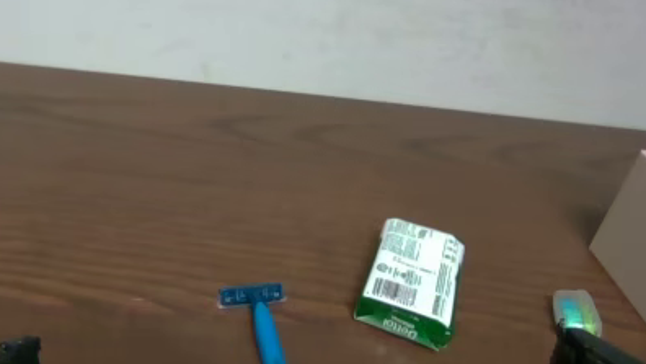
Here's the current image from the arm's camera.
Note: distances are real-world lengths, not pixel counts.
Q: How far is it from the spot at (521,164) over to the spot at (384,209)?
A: roughly 189 millimetres
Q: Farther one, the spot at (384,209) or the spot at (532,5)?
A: the spot at (532,5)
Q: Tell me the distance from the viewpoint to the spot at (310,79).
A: roughly 615 millimetres
